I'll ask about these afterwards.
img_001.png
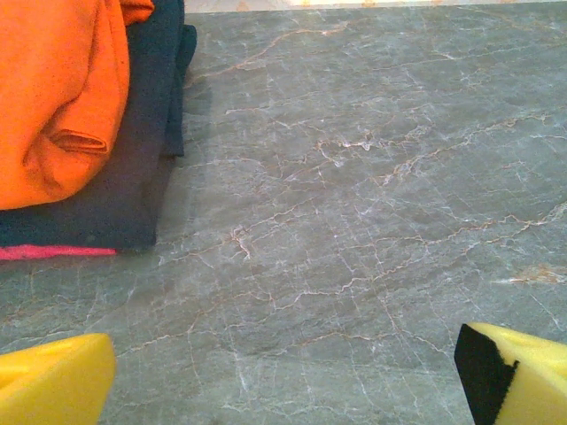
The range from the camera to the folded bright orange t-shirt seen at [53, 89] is 15.1 cm.
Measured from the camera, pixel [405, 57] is 30.1 cm away.
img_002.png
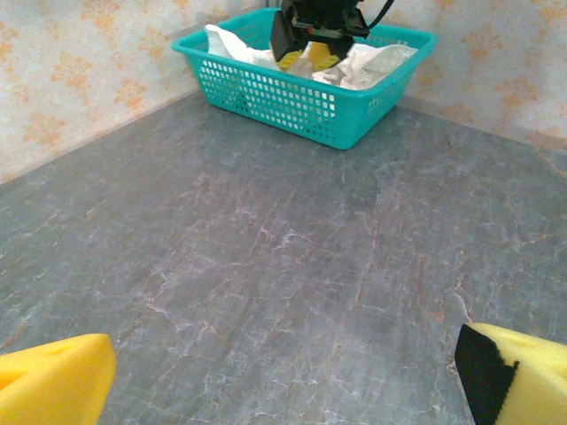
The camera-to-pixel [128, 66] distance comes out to 55.6 cm.
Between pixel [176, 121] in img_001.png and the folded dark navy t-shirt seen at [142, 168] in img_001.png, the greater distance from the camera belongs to pixel [176, 121] in img_001.png.
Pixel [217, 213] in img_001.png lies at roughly 21.1 cm from the camera.
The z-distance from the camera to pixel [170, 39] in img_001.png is 24.9 cm.
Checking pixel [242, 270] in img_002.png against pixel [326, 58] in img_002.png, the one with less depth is pixel [242, 270] in img_002.png.
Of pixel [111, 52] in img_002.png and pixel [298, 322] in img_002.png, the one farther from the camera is pixel [111, 52] in img_002.png.
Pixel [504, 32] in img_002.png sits 49.9 cm from the camera.
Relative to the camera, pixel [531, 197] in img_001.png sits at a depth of 20.1 cm.
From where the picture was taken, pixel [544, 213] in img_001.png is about 19.3 cm away.
